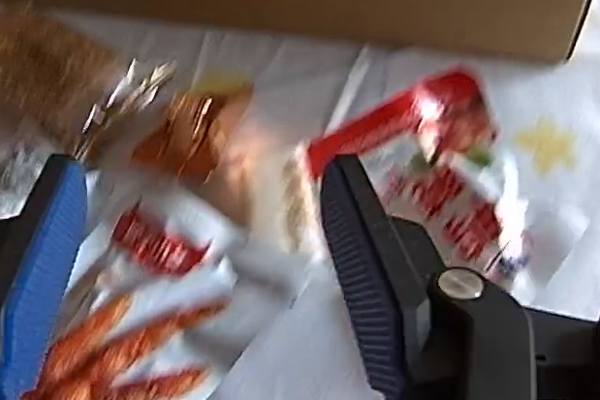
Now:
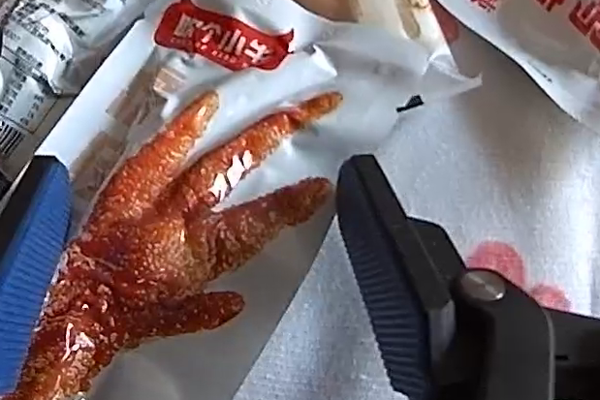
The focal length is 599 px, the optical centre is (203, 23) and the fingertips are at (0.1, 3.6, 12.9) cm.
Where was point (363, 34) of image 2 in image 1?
[257, 247]
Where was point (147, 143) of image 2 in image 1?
[77, 326]
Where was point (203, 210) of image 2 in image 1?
[103, 381]
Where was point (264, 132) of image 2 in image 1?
[159, 329]
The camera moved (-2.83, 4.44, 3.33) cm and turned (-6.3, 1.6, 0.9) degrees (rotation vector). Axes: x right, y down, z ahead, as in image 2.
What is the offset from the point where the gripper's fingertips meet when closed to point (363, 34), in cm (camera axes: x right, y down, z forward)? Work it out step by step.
Same point in image 1: (257, 247)
Lens distortion: too large to triangulate
Depth ~ 13.9 cm
Right of the camera = (x - centre x) * depth / focal length = (363 - 203) * 13.9 / 599 = 3.7 cm
Down from the camera = (y - centre y) * depth / focal length = (34 - 23) * 13.9 / 599 = 0.3 cm
From the fingertips = (right, down, depth) - fingertips = (3.7, 0.3, 13.9) - (0.1, 3.6, 12.9) = (3.6, -3.3, 1.0) cm
Is that point where the fingertips would close? no
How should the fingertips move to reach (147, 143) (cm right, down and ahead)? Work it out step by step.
Same point in image 1: (77, 326)
Lens distortion: too large to triangulate
Depth ~ 12.0 cm
Right of the camera = (x - centre x) * depth / focal length = (147 - 203) * 12.0 / 599 = -1.1 cm
Down from the camera = (y - centre y) * depth / focal length = (143 - 23) * 12.0 / 599 = 2.4 cm
From the fingertips = (right, down, depth) - fingertips = (-1.1, 2.4, 12.0) - (0.1, 3.6, 12.9) = (-1.2, -1.2, -0.9) cm
Is that point where the fingertips would close? maybe
